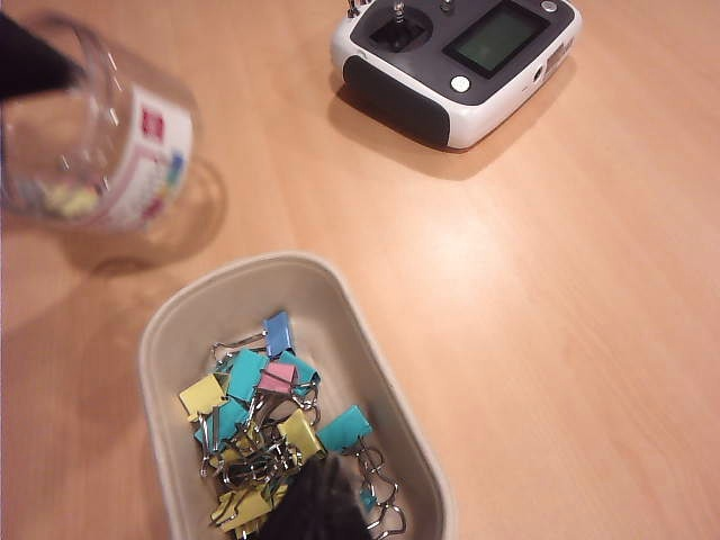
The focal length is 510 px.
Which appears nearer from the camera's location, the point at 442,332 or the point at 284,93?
the point at 442,332

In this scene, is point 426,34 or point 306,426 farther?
point 426,34

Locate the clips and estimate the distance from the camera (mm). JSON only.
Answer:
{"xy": [271, 428], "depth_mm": 268}

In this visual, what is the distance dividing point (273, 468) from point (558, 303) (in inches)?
7.44

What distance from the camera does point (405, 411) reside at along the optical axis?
9.12 inches

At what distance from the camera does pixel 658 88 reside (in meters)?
0.406

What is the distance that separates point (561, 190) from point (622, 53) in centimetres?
16.8

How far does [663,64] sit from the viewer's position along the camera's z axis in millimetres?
421

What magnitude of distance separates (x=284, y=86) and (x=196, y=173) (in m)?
0.118

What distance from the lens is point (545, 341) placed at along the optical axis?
29.9 cm

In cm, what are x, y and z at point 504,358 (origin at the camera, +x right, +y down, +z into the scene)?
(8.0, 5.2, 29.5)

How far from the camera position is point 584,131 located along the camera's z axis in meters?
0.388

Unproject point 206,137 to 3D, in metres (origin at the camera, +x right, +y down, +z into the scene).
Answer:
(-0.133, -0.108, 0.425)

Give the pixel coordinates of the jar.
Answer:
(96, 142)

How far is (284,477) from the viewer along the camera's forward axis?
0.250 metres

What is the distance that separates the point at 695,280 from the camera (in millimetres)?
311

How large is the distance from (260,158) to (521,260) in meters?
0.215

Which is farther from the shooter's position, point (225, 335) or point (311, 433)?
point (225, 335)

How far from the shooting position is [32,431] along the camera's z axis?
299 millimetres
